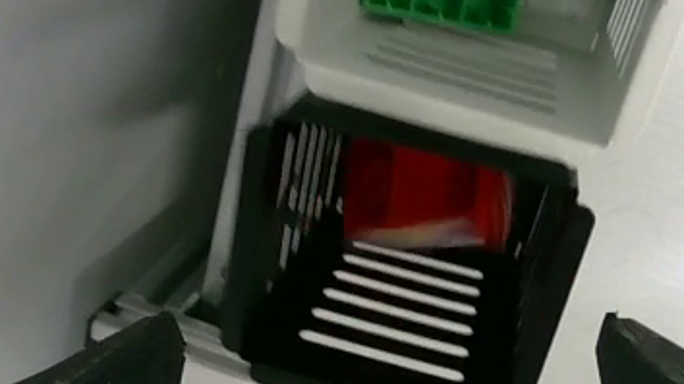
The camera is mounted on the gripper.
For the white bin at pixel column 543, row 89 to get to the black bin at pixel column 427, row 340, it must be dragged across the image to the left.
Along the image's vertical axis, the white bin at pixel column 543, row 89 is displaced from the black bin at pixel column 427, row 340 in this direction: up.
